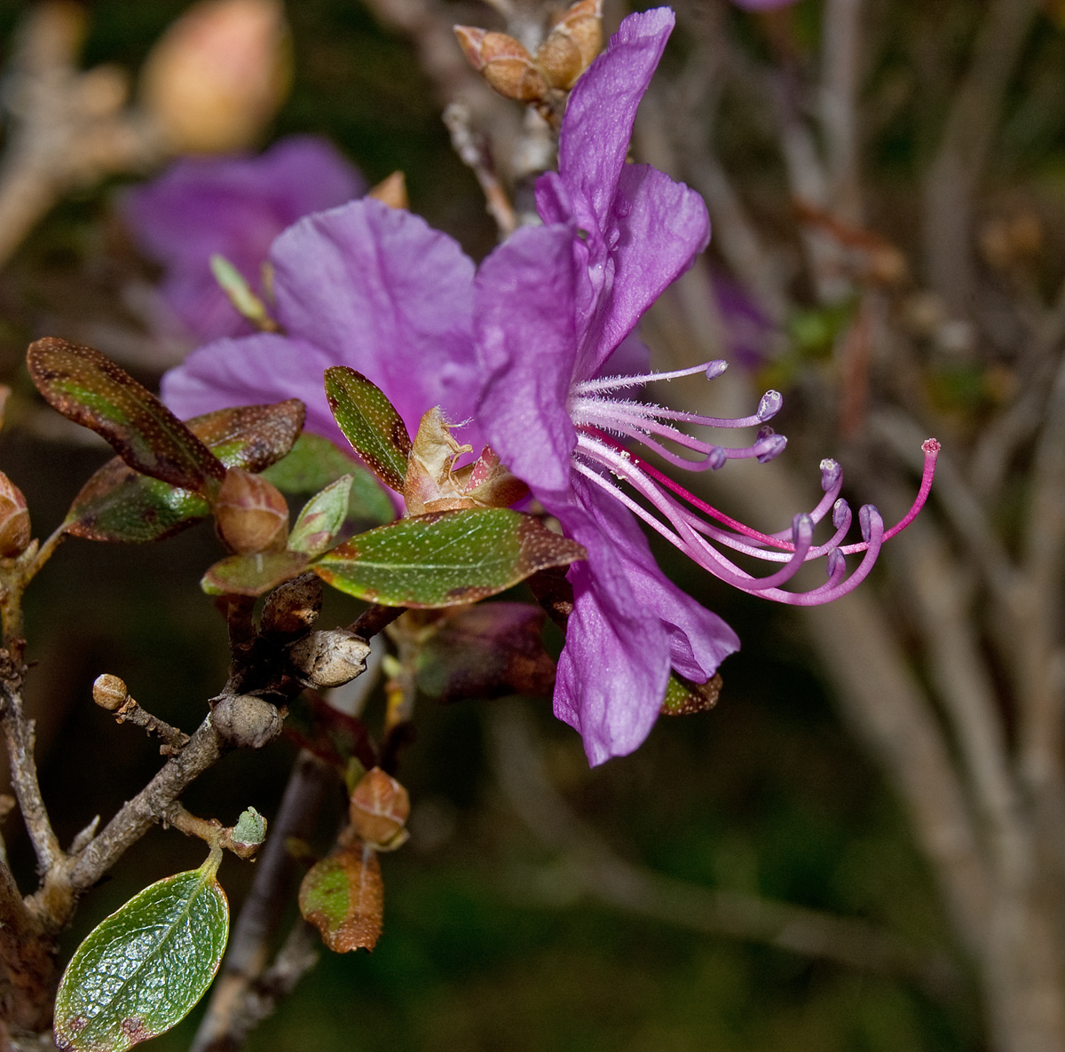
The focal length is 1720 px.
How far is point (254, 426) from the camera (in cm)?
9.2
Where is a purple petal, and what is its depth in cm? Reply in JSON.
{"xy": [528, 354], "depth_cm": 8.6}
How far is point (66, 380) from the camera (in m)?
0.085
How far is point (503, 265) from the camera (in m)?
0.082
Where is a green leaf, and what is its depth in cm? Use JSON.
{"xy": [444, 557], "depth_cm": 8.4}
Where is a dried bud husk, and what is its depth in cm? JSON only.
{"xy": [502, 64], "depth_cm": 10.3}
